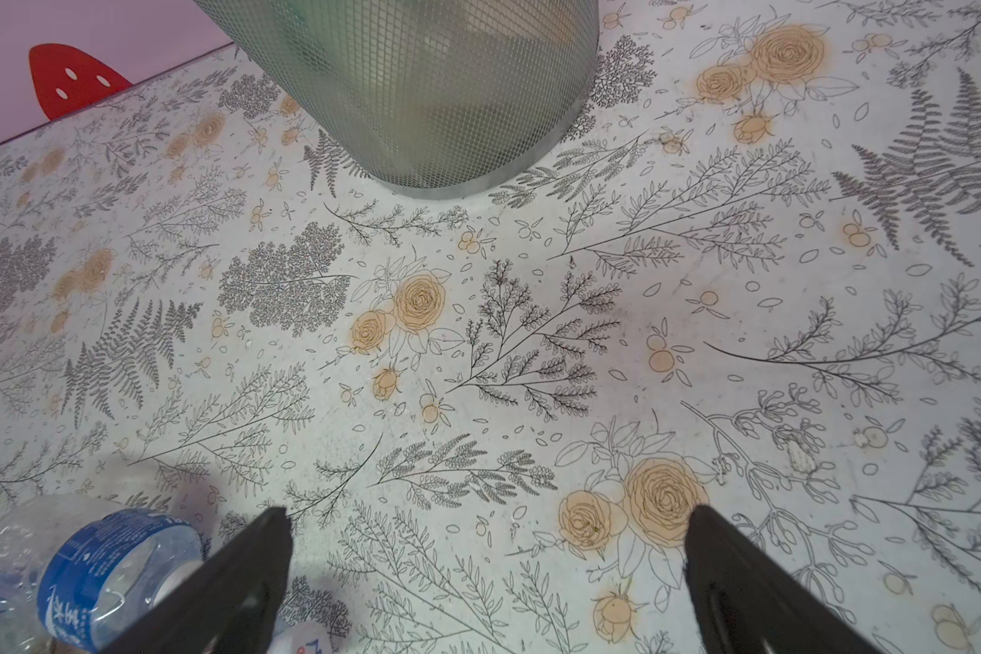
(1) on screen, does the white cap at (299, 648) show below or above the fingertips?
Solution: below
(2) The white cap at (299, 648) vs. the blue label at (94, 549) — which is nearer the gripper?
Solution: the white cap
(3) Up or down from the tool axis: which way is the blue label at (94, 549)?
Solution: down
